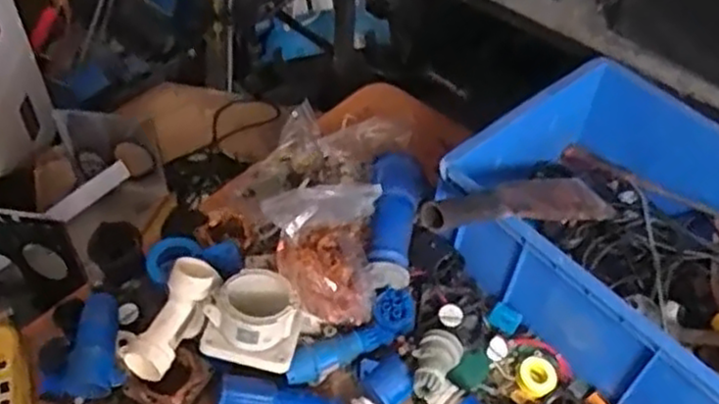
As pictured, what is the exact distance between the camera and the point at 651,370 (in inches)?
31.01

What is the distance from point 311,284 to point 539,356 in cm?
30.2

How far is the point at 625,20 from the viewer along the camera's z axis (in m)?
1.097

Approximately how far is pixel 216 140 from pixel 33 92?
0.364 meters

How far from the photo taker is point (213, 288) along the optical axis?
837 mm

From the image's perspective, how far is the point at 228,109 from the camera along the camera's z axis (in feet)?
5.092

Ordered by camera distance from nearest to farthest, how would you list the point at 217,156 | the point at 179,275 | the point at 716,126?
the point at 179,275
the point at 716,126
the point at 217,156

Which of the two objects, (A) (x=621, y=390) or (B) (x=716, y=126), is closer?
(A) (x=621, y=390)

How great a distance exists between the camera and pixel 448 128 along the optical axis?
4.003 ft

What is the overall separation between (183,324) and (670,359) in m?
0.538

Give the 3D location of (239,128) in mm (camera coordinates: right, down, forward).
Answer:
(-254, -155, 1525)

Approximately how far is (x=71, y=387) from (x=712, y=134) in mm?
907

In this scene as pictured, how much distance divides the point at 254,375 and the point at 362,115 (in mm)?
506

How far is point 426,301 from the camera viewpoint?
93.4cm

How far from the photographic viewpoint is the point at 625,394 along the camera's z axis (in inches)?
33.38

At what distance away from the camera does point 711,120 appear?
1020mm

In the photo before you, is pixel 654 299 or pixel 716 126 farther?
pixel 716 126

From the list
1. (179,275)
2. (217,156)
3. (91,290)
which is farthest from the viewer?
(217,156)

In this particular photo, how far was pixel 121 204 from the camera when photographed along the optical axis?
1397mm

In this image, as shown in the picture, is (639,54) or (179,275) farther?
(639,54)

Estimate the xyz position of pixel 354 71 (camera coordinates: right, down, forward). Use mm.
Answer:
(-13, -313, 1720)

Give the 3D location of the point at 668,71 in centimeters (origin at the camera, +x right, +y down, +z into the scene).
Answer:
(45.6, -19.3, 106.2)

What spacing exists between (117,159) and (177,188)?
13.8 centimetres
